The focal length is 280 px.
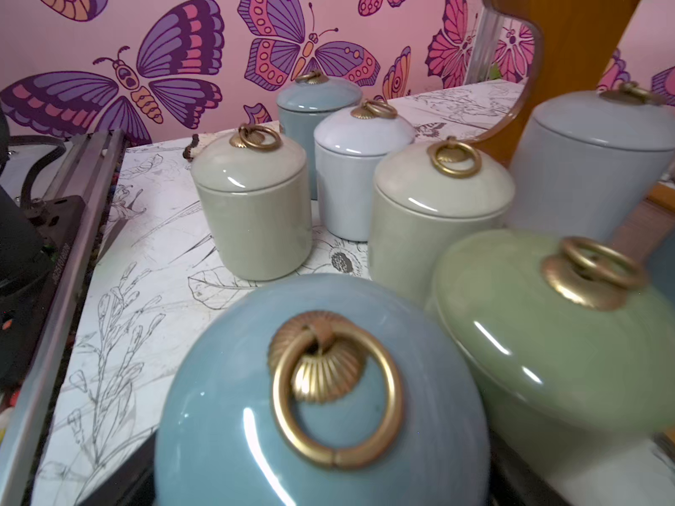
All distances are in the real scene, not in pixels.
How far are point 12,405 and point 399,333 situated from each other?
0.717 ft

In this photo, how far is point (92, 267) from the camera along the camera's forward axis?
0.224m

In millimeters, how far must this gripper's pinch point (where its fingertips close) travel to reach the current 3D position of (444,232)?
95

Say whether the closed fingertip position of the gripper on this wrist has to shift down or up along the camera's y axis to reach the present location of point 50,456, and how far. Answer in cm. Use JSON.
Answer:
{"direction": "down", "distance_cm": 4.4}

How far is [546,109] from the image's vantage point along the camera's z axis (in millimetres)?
187

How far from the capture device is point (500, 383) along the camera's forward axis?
90 mm

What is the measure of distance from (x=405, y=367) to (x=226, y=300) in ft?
0.534

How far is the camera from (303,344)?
0.063 m

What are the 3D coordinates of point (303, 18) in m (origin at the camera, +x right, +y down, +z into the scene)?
(-0.058, -0.363, 0.464)

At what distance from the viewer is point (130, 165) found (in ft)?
1.151

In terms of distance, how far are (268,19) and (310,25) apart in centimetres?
7.3

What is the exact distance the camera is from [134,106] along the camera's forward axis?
430 millimetres

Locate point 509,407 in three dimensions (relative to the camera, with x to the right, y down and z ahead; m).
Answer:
(0.053, 0.045, 0.092)

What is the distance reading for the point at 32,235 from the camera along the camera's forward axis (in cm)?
20.0

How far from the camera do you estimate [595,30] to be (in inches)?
9.93

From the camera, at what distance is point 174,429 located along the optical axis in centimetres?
6.2

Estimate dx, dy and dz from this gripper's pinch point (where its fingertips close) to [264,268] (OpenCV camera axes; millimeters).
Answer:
(-48, -39, 106)

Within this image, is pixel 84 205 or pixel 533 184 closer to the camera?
pixel 533 184

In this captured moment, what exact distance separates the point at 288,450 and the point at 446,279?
83 millimetres

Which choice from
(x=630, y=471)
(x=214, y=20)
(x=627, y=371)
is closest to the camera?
(x=627, y=371)

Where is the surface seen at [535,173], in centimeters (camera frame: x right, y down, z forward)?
(12.8, -4.8, 19.2)

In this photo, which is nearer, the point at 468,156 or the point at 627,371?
the point at 627,371

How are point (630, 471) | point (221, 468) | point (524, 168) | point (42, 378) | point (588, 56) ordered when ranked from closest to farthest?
point (221, 468), point (630, 471), point (42, 378), point (524, 168), point (588, 56)

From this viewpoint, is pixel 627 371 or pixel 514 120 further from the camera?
pixel 514 120

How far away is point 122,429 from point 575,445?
0.191 meters

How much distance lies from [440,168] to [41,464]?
0.773ft

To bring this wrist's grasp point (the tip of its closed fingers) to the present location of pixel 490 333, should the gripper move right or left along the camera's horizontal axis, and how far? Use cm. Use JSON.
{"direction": "right", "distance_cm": 5.3}
